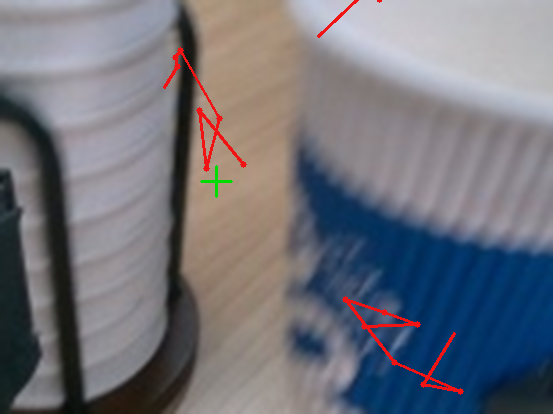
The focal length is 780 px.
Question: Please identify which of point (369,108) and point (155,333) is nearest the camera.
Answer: Point (369,108)

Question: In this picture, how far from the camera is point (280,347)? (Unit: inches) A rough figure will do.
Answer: Approximately 12 inches

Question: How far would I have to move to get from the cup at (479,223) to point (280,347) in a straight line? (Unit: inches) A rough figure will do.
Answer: Approximately 7 inches

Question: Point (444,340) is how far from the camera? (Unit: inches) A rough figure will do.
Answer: Approximately 5 inches

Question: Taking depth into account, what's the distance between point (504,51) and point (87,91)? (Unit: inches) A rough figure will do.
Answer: Approximately 4 inches

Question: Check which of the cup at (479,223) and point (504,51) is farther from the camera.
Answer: Point (504,51)

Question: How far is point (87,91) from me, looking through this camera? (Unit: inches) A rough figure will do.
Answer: Approximately 7 inches

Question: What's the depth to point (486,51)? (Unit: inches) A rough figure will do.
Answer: Approximately 6 inches

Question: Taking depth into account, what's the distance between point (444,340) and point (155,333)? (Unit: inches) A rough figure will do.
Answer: Approximately 6 inches

